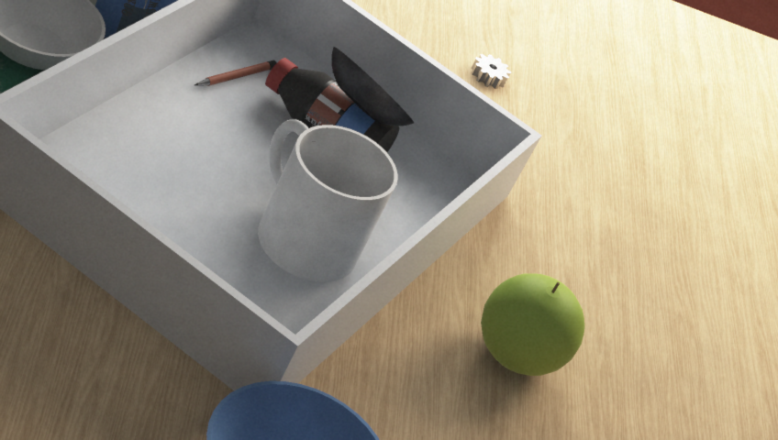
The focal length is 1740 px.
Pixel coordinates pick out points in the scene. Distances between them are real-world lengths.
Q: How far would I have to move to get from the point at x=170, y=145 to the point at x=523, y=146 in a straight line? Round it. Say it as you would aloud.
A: Thirty centimetres.
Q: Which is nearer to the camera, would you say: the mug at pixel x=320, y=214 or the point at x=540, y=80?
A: The mug at pixel x=320, y=214.
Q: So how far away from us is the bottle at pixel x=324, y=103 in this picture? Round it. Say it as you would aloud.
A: One hundred fifty centimetres.
